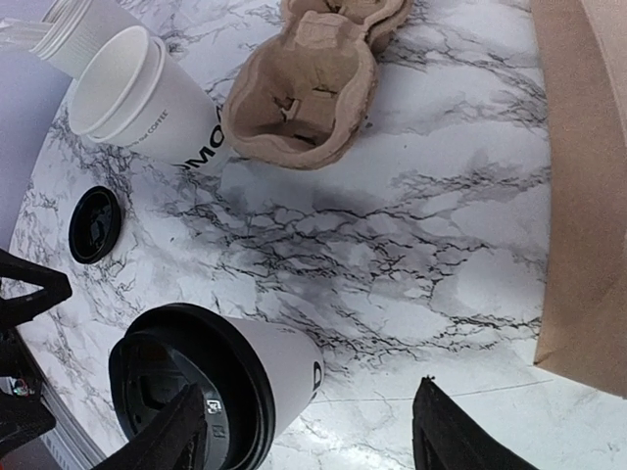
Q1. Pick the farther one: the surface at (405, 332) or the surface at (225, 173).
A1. The surface at (225, 173).

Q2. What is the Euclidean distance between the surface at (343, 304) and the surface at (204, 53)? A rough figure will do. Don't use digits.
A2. Thirty-one centimetres.

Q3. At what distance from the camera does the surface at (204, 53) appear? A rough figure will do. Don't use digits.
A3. Thirty-four centimetres.

